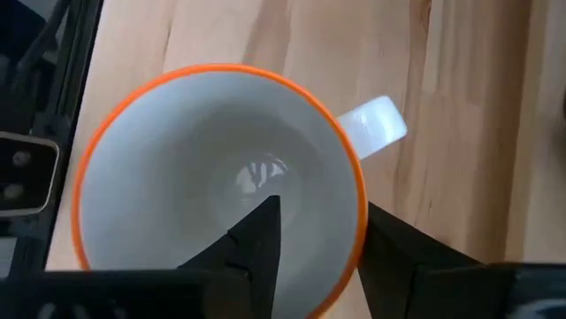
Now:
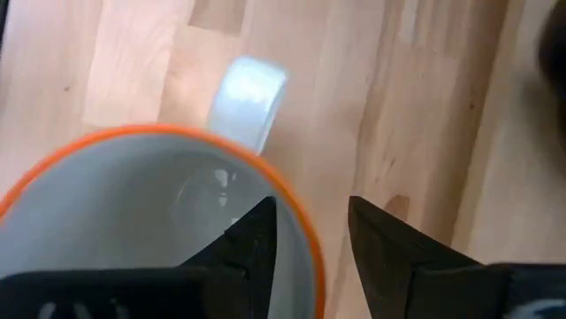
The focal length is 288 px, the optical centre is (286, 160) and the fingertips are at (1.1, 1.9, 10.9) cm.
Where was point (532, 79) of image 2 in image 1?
[560, 126]
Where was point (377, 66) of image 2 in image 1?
[406, 112]
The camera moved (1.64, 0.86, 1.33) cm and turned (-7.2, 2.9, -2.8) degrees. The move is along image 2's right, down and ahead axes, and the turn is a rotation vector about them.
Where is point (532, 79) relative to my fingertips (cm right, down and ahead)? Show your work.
Same point in image 1: (560, 126)
Lens distortion: small
With the camera's turn undone = (560, 126) rotated by (7.2, -2.9, 2.8) degrees = (541, 104)
Shift in y = 104 - 79 = 25 px
Pixels from centre = 104 - 160 = -56 px
Depth = (focal length * move down - pixels from centre * move ahead) / shift = (288 * 0.86 - (-56) * 1.33) / 25 = (247.68 - (-74.48)) / 25 = 322.16 / 25 = 12.9 cm
Right of the camera ≈ 11.2 cm
Down from the camera ≈ -3.7 cm
Offset = (right, down, depth) - fingertips = (11.2, -3.7, 12.9) - (1.1, 1.9, 10.9) = (10.1, -5.6, 2.0) cm
If I closed now, would that point be between the fingertips? no
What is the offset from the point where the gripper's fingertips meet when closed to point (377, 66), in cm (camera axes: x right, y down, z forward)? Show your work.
Same point in image 1: (406, 112)
Lens distortion: small
With the camera's turn undone = (406, 112) rotated by (7.2, -2.9, 2.8) degrees = (395, 81)
Shift in x = 395 - 377 = 18 px
Pixels from centre = 395 - 286 = 109 px
Depth = (focal length * move right - pixels from centre * move ahead) / shift = (288 * 1.64 - 109 * 1.33) / 18 = (472.32 - 144.97) / 18 = 327.35 / 18 = 18.2 cm
Right of the camera = (x - centre x) * depth / focal length = (377 - 286) * 18.2 / 288 = 5.8 cm
Down from the camera = (y - centre y) * depth / focal length = (66 - 160) * 18.2 / 288 = -5.9 cm
Offset = (right, down, depth) - fingertips = (5.8, -5.9, 18.2) - (1.1, 1.9, 10.9) = (4.7, -7.8, 7.3) cm
If I closed now, would that point be between the fingertips? no
